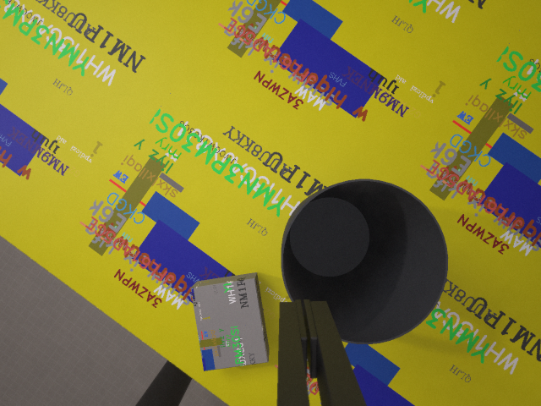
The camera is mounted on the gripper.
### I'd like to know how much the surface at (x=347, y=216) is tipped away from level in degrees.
0

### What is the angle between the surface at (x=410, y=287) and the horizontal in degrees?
89

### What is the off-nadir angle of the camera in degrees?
2

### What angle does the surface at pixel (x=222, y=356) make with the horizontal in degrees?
0

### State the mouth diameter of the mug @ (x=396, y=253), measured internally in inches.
3.3

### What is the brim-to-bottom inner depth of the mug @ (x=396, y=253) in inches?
4.2

